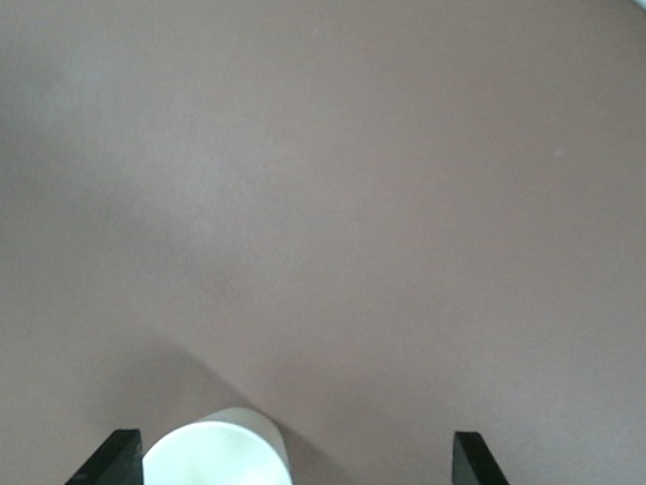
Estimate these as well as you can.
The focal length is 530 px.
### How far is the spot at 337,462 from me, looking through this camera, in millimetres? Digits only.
321

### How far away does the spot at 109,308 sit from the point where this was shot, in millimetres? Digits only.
329

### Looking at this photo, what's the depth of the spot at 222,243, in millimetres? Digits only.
333

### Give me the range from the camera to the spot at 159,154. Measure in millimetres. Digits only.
338

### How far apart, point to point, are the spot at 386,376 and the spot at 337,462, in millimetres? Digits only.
61

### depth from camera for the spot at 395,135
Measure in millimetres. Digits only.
341

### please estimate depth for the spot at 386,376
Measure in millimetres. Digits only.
327

